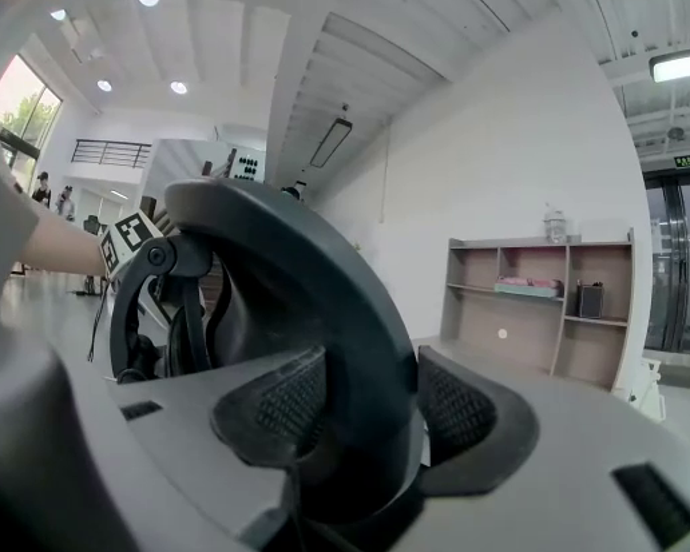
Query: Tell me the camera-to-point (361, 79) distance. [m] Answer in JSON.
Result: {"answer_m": 1.33}
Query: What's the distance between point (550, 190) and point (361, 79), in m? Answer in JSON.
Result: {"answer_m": 1.80}
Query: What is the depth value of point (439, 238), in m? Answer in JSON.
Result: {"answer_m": 1.47}
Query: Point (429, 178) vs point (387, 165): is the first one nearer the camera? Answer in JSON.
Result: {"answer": true}
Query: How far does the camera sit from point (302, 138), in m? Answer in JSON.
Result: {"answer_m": 2.41}
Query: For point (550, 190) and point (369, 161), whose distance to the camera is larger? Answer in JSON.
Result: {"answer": "point (369, 161)"}
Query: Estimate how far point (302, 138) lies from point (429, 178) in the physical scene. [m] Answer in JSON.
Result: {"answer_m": 1.92}
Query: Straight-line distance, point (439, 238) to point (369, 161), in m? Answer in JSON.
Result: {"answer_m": 1.56}
